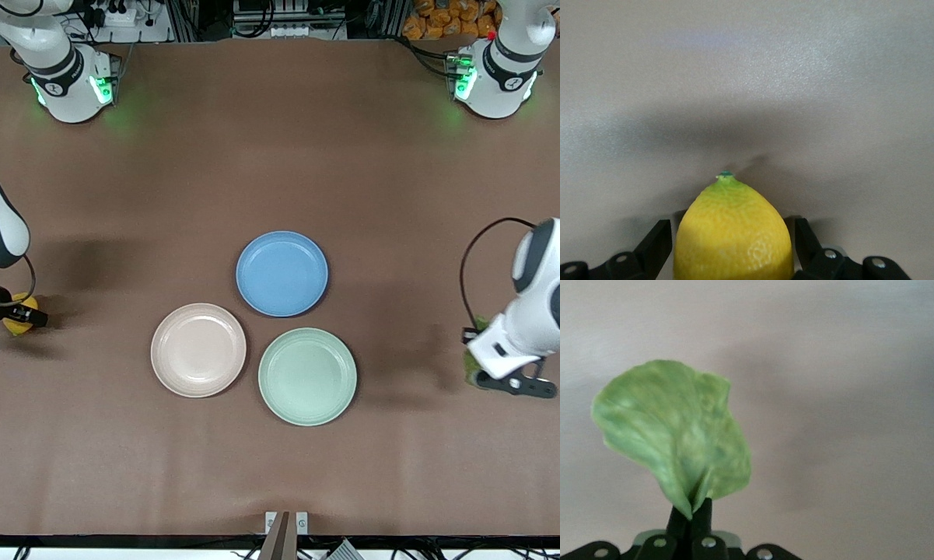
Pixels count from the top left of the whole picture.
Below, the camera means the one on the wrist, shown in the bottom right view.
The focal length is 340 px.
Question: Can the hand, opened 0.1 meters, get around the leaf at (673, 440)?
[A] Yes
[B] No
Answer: [A]

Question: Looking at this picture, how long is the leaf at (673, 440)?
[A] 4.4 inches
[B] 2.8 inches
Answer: [B]

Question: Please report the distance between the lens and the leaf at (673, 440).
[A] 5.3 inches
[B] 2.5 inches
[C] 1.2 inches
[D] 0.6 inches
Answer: [A]

